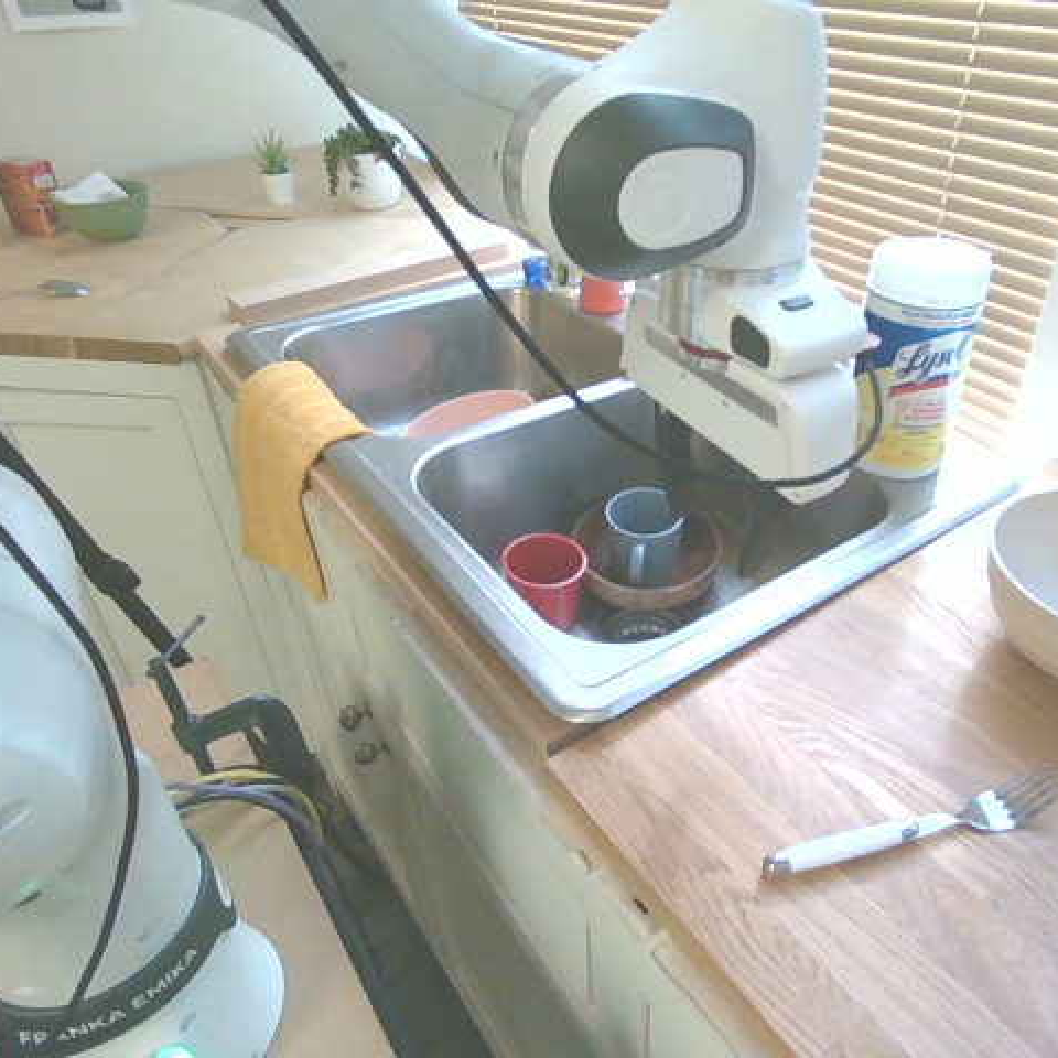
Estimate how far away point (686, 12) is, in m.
0.401
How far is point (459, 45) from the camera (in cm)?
43.6
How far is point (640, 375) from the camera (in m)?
0.617
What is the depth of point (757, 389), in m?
0.507
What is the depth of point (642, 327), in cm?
59.2
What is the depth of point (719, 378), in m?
0.536
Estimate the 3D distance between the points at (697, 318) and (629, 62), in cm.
14.1
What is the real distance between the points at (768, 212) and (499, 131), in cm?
14.2
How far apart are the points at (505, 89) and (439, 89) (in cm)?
4.0
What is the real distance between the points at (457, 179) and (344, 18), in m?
0.095
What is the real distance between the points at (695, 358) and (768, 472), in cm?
8.9
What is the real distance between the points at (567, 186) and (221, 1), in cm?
14.7
